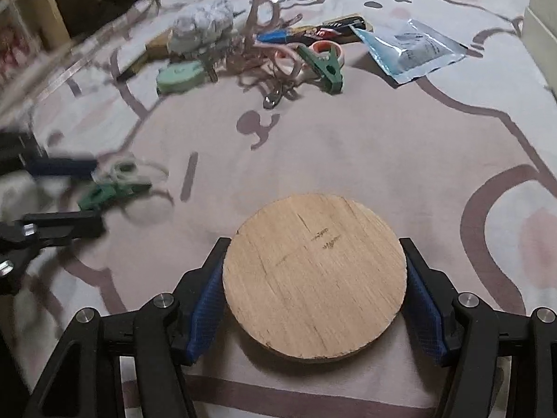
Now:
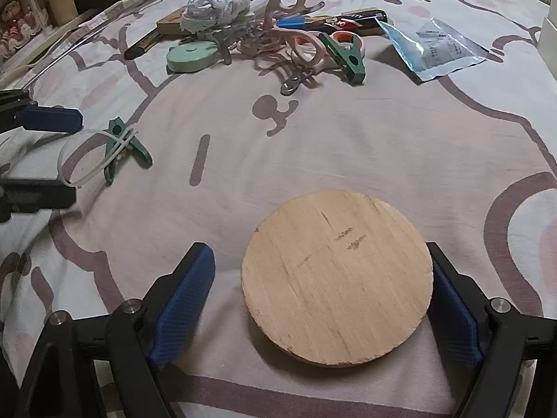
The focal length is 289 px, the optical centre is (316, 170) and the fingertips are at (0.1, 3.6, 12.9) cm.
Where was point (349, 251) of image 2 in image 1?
[324, 250]
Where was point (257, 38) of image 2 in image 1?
[239, 55]
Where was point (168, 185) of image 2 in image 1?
[162, 204]
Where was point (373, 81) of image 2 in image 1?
[351, 88]
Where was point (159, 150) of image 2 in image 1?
[152, 171]
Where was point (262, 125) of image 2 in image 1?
[246, 139]
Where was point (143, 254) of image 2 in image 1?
[143, 267]
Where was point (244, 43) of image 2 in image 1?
[229, 60]
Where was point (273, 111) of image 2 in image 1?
[256, 126]
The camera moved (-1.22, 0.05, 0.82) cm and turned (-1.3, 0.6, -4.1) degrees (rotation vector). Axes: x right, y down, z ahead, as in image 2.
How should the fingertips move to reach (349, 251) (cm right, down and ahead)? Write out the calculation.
Match in image 1: (324, 250)
Lens distortion: small
Corrected for the turn = (324, 250) rotated by (1.3, -0.6, 4.1) degrees = (315, 243)
Disparity in x = 315 - 349 = -34 px
Pixels from centre = 315 - 316 = -1 px
Depth = (focal length * move right - pixels from centre * move ahead) / disparity = (289 * (-1.22) - (-1) * 0.82) / (-34) = (-352.58 - (-0.82)) / (-34) = -351.76 / (-34) = 10.3 cm
Right of the camera = (x - centre x) * depth / focal length = (349 - 316) * 10.3 / 289 = 1.2 cm
Down from the camera = (y - centre y) * depth / focal length = (251 - 170) * 10.3 / 289 = 2.9 cm
Offset = (right, down, depth) - fingertips = (1.2, 2.9, 10.3) - (0.1, 3.6, 12.9) = (1.1, -0.7, -2.6) cm
Between the fingers? maybe
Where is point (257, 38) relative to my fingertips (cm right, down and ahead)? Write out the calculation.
Match in image 1: (239, 55)
Lens distortion: too large to triangulate
Estimated depth ~ 22.1 cm
Right of the camera ~ -4.9 cm
Down from the camera ~ -11.1 cm
Offset = (right, down, depth) - fingertips = (-4.9, -11.1, 22.1) - (0.1, 3.6, 12.9) = (-5.0, -14.7, 9.2) cm
Between the fingers? no
